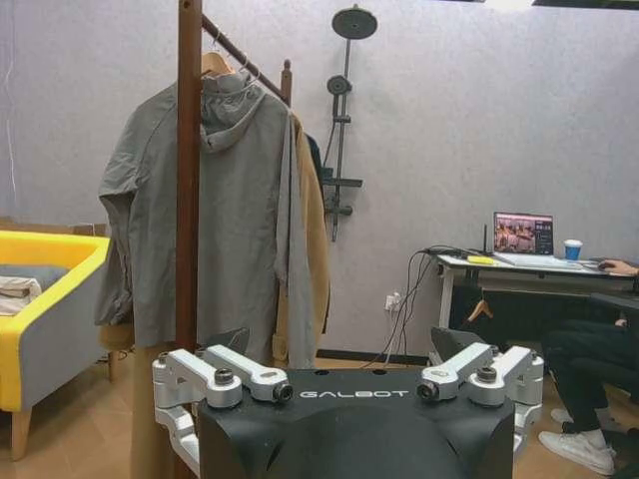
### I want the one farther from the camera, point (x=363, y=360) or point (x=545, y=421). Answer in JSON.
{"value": "point (x=363, y=360)"}

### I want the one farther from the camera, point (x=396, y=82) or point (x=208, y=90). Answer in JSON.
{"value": "point (x=396, y=82)"}

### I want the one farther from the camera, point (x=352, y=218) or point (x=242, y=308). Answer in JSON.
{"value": "point (x=352, y=218)"}

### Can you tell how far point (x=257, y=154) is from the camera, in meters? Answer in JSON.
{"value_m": 0.92}

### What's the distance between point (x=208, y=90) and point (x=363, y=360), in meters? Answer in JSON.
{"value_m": 2.00}

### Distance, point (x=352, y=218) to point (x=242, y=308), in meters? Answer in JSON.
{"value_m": 1.56}

